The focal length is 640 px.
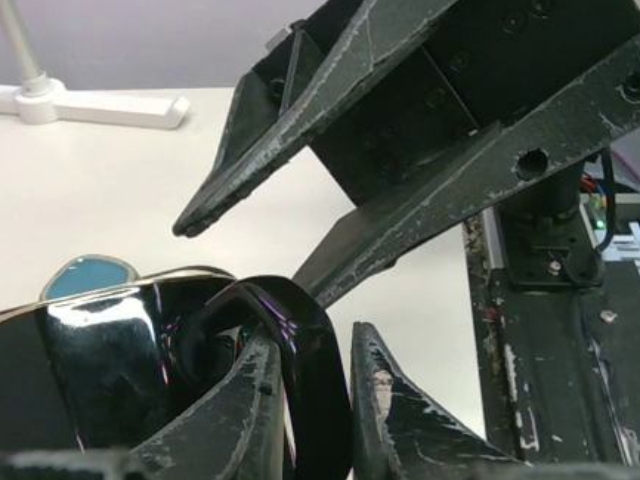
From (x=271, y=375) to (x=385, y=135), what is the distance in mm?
112

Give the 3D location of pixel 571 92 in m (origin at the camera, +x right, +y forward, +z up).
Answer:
(0.065, 0.164, 0.038)

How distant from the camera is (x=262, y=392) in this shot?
0.099 metres

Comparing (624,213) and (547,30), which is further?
(624,213)

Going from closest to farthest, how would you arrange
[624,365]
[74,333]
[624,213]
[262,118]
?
[74,333], [262,118], [624,365], [624,213]

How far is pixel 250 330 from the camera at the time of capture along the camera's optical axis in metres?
0.137

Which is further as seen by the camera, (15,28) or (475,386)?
(15,28)

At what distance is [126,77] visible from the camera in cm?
83.2

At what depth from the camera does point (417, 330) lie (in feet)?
1.522

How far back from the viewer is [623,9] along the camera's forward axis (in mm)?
162

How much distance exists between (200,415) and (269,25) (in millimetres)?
740

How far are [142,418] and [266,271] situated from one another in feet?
1.244

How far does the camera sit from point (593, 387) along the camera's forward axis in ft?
1.359

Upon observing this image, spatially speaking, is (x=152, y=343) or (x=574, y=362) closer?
(x=152, y=343)

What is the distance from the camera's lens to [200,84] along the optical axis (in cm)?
83.1

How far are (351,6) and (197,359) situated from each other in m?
0.108

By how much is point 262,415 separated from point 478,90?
13.0 cm

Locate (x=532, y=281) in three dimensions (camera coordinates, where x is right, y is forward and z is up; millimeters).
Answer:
(161, 478, -31)

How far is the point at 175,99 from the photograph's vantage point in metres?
0.691

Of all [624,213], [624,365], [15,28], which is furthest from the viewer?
[15,28]

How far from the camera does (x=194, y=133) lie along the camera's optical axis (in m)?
0.688

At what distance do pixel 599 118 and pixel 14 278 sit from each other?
0.495 meters

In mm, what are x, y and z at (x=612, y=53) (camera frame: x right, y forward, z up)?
(74, 161, 47)
